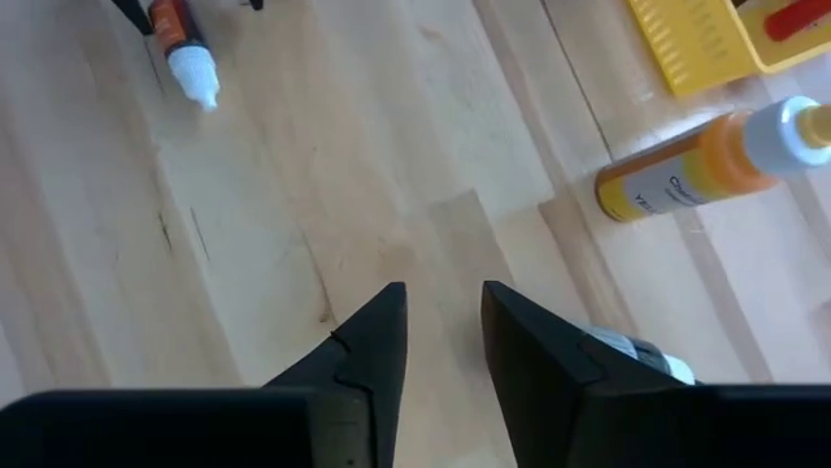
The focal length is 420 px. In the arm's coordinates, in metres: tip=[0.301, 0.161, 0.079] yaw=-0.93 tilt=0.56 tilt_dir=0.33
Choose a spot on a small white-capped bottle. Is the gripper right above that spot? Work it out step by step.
Small white-capped bottle: at (191, 63)
Going straight down, the gripper lands at: (399, 305)
Error right in the image: about -0.092 m
Error up in the image: about 0.099 m
Image right, in the arm's axes = (cos(yaw), sin(yaw)) = (cos(-0.93), sin(-0.93)) = (0.598, -0.802)
Image up, in the arm's axes = (-sin(yaw), cos(yaw)) = (0.802, 0.598)
Move = error right * image right + error up * image up = -0.092 * (0.598, -0.802) + 0.099 * (0.802, 0.598) = (0.024, 0.133) m
Target = tip + move = (0.301, 0.161) + (0.024, 0.133) = (0.325, 0.294) m
Distance to move = sqrt(0.024^2 + 0.133^2) = 0.135 m
Lined up (within 0.02 m)? 0.135 >= 0.02, so no
